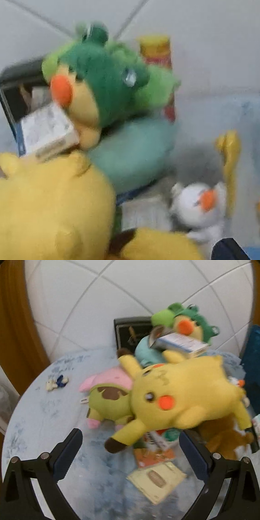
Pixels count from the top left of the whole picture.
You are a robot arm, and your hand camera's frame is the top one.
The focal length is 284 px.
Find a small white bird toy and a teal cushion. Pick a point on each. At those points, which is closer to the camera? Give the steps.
Small white bird toy: pixel (197, 211), depth ≈ 28.7 cm
Teal cushion: pixel (133, 156), depth ≈ 39.8 cm
Compare the depths: 28.7 < 39.8
Closer: small white bird toy
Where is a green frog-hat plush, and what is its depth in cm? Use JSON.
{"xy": [106, 82], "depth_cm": 33.3}
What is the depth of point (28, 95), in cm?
60.2
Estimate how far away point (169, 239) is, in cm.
27.9
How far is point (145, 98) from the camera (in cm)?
41.0
